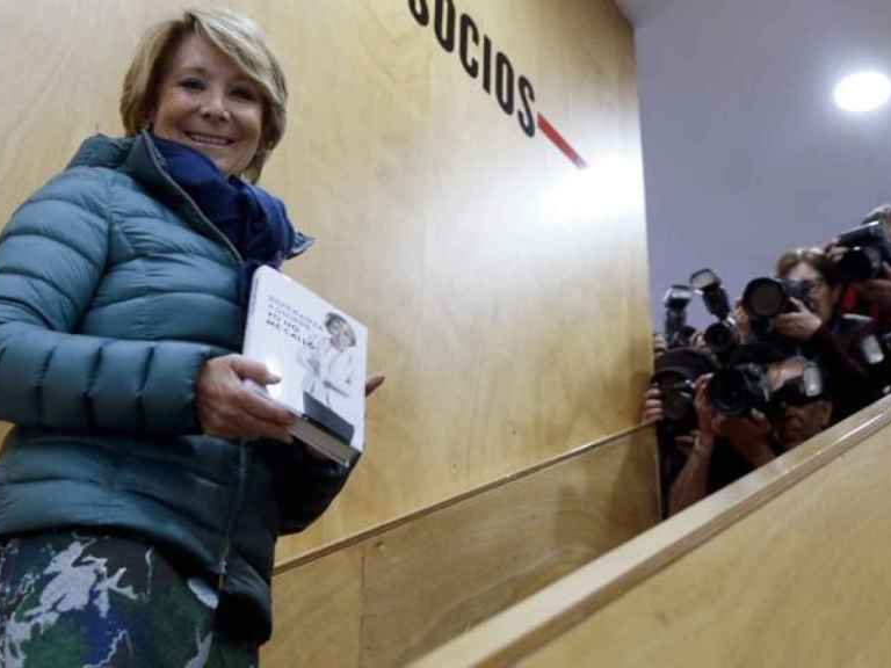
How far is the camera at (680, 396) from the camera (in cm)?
269.1
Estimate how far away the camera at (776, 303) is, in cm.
228.9
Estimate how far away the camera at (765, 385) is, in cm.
215.4
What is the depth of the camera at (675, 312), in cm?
309.0
